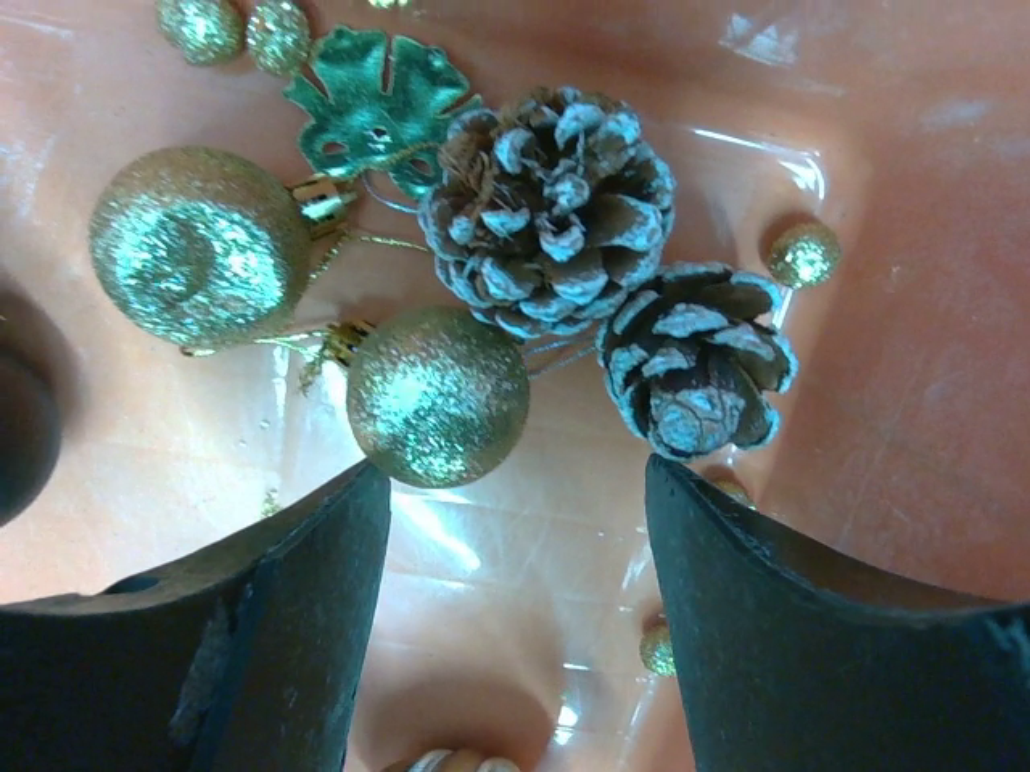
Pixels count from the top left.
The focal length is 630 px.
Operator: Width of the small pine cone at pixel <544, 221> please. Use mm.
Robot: The small pine cone at pixel <544, 221>: about 41 mm.
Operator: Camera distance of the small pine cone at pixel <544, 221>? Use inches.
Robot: The camera is 3.8 in from the small pine cone at pixel <544, 221>.
